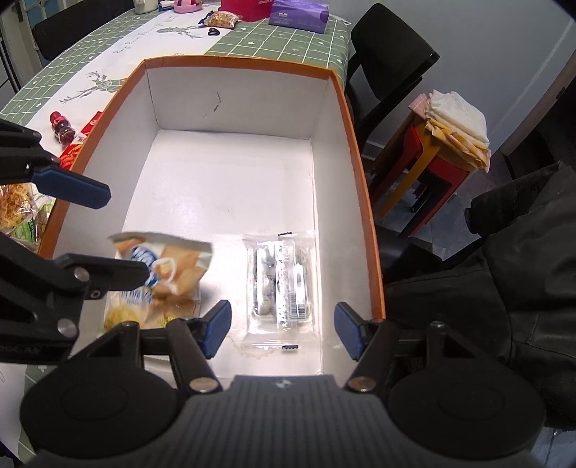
(1) Work out how far point x=271, y=252 is from point x=145, y=136. Use millimetres.
Solution: about 207 mm
(2) Estimate the distance between the camera and point x=271, y=252. Use millimetres.
Solution: about 267 mm
(3) What's the as-the-crow-flies distance from point x=329, y=138 to point x=472, y=94 in millimetres?
Solution: about 1059 mm
(4) Range to point x=145, y=136 in millimetres?
Solution: about 278 mm
